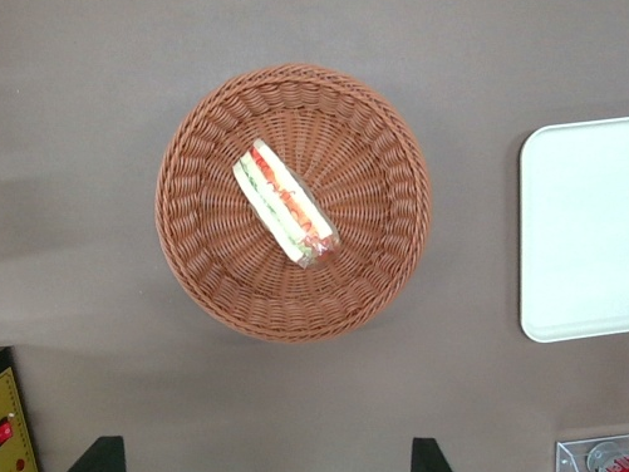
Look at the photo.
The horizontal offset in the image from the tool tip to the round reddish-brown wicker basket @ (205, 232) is 105 millimeters to the left.
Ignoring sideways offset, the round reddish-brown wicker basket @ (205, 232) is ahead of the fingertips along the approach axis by 413 millimeters.
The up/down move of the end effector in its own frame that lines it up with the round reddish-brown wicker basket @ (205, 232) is 50 millimeters up.
